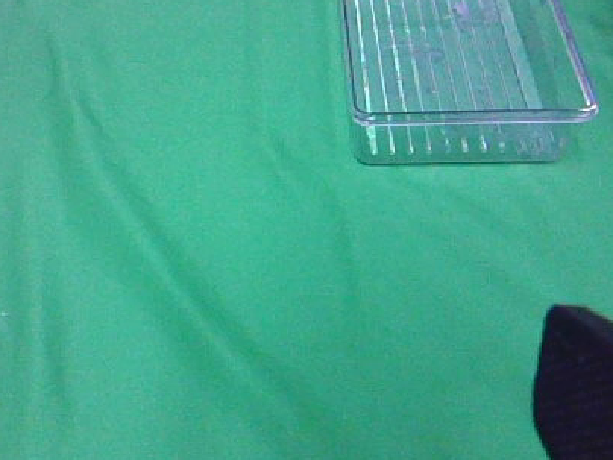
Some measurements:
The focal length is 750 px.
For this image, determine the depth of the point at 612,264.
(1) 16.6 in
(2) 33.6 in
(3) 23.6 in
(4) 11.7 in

1

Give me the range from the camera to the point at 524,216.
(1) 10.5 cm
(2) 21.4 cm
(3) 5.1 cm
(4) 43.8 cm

4

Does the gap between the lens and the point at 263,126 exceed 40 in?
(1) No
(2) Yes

1

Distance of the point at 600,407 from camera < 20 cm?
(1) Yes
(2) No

1

